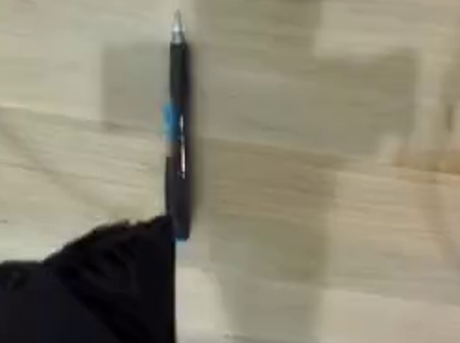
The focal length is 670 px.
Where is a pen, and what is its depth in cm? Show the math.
Pixel: (178, 111)
Endpoints: (176, 13), (179, 240)
Size in the image = sqrt((179 - 176)^2 + (240 - 13)^2) = 227 px
Physical size ≈ 14.5 cm
Distance from the camera = focal length * physical size / size in the image = 670 * 14.5 / 227 = 42.8 cm
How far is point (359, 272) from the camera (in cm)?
45.5
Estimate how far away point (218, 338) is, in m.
0.47
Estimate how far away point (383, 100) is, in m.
0.42
